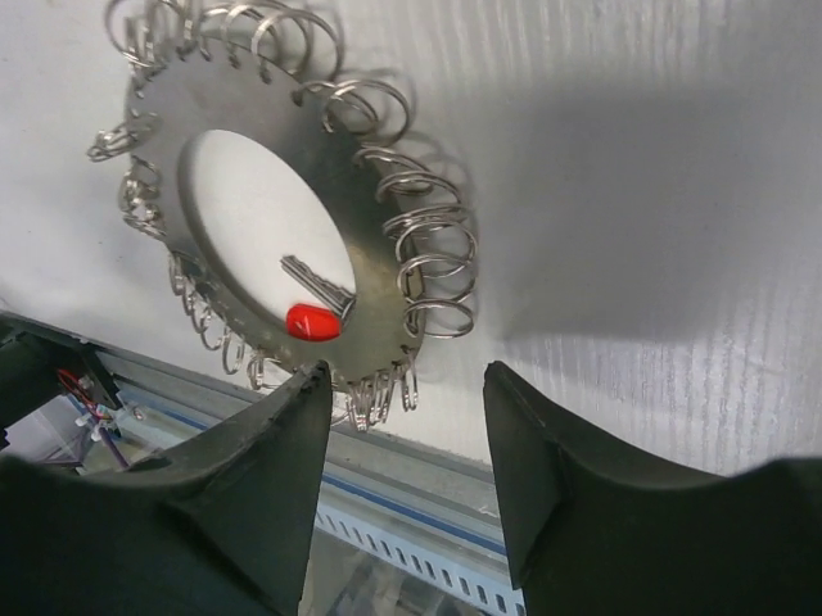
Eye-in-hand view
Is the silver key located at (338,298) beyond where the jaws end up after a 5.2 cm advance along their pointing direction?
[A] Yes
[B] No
B
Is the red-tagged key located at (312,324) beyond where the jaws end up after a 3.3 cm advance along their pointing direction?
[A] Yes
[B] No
A
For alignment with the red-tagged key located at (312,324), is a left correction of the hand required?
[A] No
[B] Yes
B
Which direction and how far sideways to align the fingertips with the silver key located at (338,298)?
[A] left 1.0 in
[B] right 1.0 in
A
